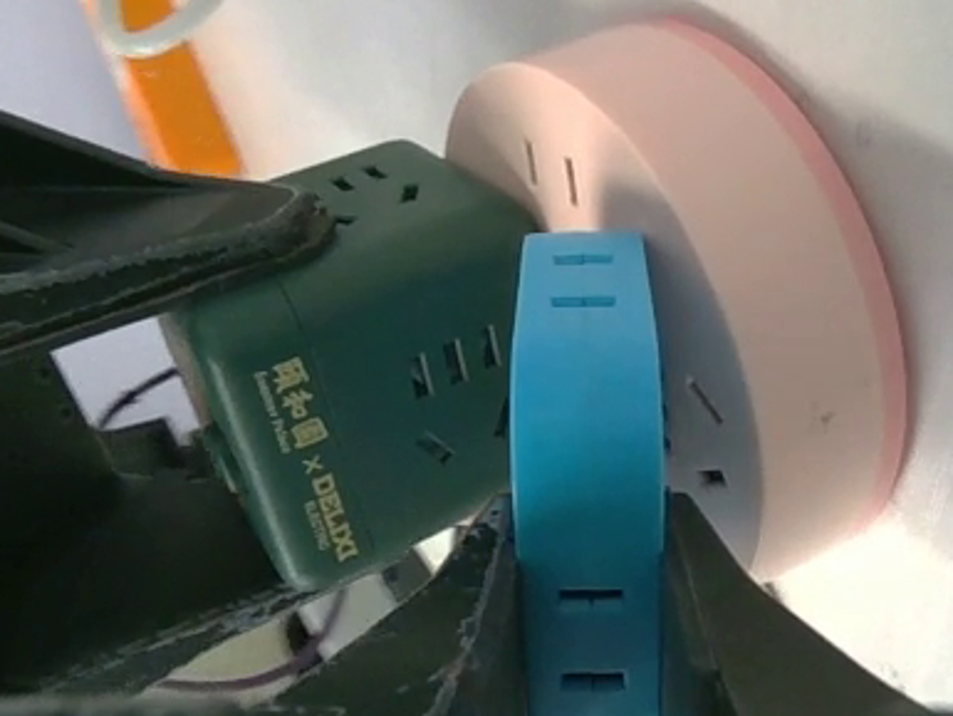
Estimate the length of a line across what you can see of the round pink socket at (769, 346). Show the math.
True span: about 8.6 cm
Edges: (565, 46), (880, 508)
Span in pixels = sqrt((880 - 565)^2 + (508 - 46)^2) = 559 px
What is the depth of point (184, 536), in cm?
20.9
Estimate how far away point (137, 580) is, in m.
0.201
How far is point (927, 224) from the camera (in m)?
0.145
